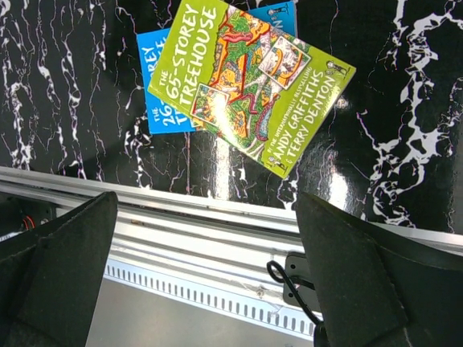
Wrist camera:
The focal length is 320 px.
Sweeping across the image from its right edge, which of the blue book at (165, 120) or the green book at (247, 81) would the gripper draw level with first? the green book
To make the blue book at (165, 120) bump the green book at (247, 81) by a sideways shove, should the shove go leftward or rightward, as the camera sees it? rightward
